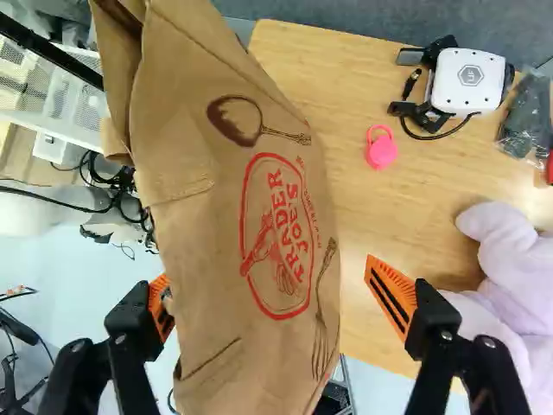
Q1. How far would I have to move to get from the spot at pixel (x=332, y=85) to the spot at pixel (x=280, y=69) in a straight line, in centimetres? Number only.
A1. 11

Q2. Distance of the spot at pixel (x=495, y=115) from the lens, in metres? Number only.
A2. 0.36

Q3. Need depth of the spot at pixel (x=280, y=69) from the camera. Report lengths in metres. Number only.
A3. 0.42

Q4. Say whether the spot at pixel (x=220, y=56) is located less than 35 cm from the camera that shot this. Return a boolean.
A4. true

